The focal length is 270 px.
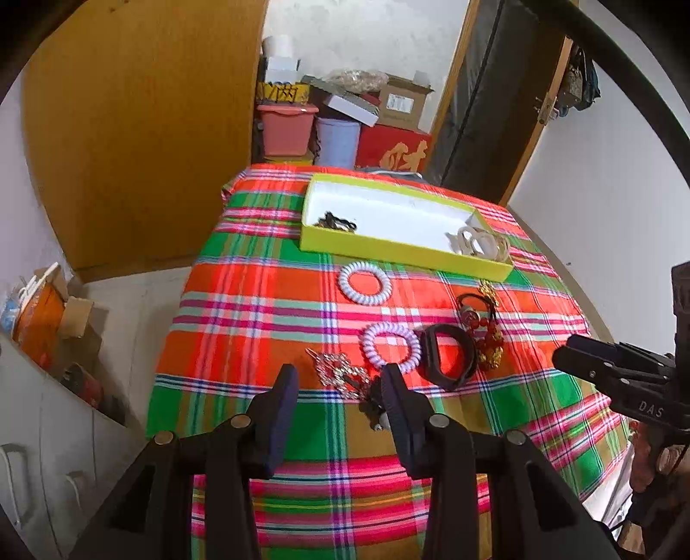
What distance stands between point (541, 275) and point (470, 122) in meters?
1.73

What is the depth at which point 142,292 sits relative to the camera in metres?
0.78

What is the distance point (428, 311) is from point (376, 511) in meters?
0.19

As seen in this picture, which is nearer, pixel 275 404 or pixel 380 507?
pixel 275 404

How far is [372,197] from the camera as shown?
1.280ft

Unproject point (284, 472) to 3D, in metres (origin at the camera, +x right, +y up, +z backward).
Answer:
(-0.038, -0.113, -0.146)

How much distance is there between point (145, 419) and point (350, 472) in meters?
0.69

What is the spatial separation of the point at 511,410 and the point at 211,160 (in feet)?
2.76

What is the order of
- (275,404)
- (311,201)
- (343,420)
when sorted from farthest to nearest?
(311,201) → (343,420) → (275,404)

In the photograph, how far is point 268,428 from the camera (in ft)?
0.24

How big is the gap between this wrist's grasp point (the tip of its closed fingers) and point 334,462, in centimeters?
7.9

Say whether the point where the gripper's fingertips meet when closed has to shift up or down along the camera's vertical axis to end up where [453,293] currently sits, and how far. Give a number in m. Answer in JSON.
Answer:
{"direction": "up", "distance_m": 0.044}

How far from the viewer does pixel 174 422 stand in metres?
0.15

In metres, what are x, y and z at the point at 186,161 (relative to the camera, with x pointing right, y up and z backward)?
(-0.441, 0.395, -0.579)

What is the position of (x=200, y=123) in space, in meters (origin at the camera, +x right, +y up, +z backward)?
(-0.375, 0.471, -0.510)

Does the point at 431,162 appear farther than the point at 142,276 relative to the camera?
Yes

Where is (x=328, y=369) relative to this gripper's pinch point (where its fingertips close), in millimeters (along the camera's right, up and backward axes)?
(-10, -18, -69)

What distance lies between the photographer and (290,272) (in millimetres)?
263

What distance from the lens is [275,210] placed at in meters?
0.34

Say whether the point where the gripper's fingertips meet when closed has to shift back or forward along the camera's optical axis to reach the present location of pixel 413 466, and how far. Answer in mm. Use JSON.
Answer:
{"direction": "back", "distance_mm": 64}

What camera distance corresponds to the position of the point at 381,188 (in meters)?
0.38

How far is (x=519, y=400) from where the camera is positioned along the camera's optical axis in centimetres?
20.8

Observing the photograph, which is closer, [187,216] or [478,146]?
[187,216]

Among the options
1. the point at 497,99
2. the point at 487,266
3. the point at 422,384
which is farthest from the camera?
the point at 497,99

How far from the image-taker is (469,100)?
1.28 metres
